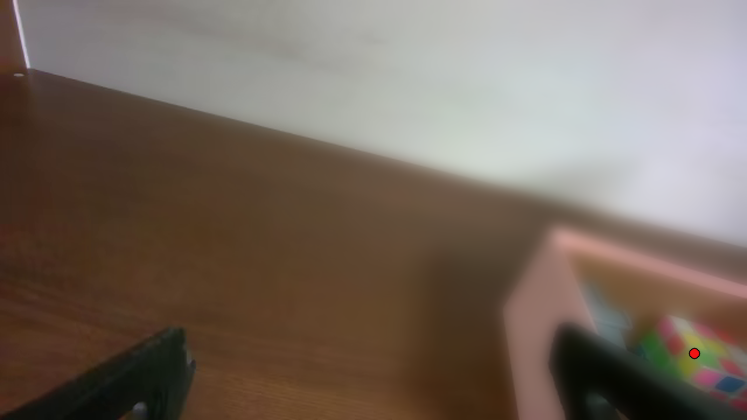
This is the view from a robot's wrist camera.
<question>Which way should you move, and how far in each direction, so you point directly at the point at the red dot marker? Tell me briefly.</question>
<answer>Slide 0.242m right and 0.149m down.</answer>
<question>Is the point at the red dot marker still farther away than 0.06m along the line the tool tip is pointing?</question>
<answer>yes</answer>
